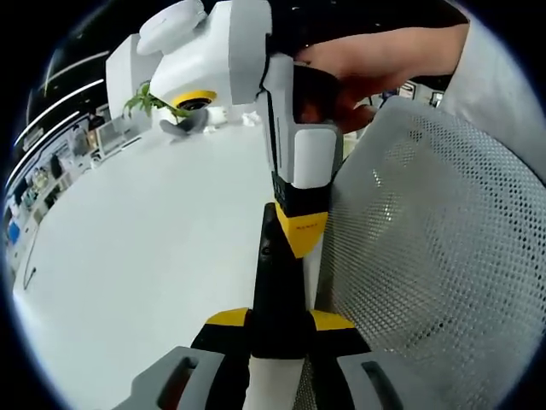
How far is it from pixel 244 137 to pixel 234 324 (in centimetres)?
42.9

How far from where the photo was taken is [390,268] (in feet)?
0.36

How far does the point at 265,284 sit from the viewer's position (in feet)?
0.38

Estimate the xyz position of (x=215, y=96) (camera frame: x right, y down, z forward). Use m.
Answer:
(-0.039, -0.071, 0.081)

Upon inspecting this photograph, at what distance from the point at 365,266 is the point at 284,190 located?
0.09m

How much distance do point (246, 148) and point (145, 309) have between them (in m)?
0.34

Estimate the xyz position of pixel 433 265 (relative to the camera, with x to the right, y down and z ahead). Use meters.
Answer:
(0.090, 0.027, 0.077)

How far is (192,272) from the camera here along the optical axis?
0.15m

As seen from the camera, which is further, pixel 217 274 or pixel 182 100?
pixel 217 274

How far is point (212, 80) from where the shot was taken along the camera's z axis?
0.213ft

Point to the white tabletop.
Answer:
(128, 256)

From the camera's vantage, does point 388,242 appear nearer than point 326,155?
No

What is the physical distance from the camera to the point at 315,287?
13.6 centimetres

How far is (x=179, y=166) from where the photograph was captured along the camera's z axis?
12.22 inches

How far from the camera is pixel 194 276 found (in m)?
0.14

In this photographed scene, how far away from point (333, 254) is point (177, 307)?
0.15 m

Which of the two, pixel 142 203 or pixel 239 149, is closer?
pixel 142 203

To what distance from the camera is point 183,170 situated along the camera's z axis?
0.970ft
